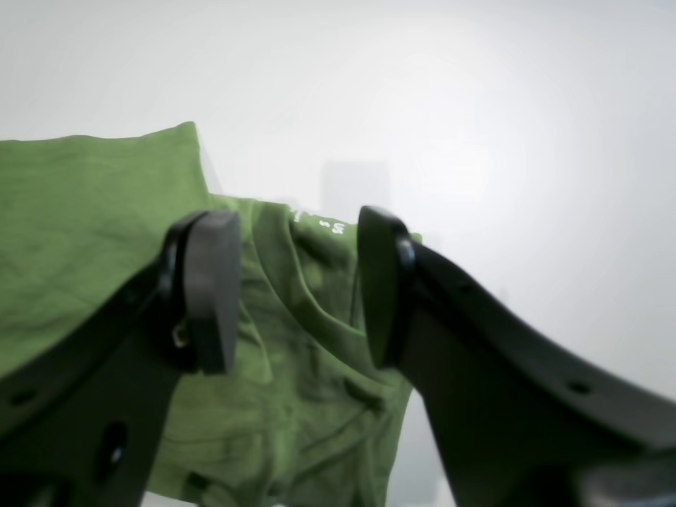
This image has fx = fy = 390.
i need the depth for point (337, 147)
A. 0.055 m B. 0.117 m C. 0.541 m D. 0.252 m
D. 0.252 m
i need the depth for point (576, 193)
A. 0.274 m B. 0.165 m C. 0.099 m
A. 0.274 m
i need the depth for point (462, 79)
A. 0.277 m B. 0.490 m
A. 0.277 m
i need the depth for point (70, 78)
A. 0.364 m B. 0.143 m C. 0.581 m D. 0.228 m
D. 0.228 m
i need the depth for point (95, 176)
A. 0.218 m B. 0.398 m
A. 0.218 m
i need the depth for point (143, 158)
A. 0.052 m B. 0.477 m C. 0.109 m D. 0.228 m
D. 0.228 m
